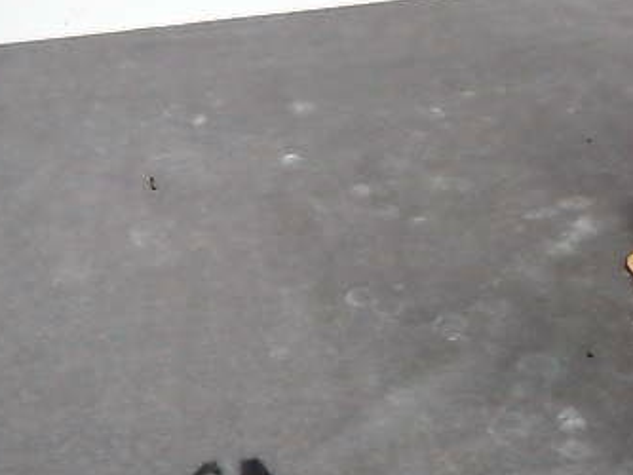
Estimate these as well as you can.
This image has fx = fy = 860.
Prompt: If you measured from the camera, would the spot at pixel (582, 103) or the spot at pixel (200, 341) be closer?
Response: the spot at pixel (200, 341)

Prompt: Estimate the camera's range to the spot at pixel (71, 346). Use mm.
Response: about 349 mm

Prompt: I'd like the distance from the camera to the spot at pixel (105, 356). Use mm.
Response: about 343 mm

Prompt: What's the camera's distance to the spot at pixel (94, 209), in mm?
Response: about 451 mm

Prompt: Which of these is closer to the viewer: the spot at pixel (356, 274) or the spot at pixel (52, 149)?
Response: the spot at pixel (356, 274)

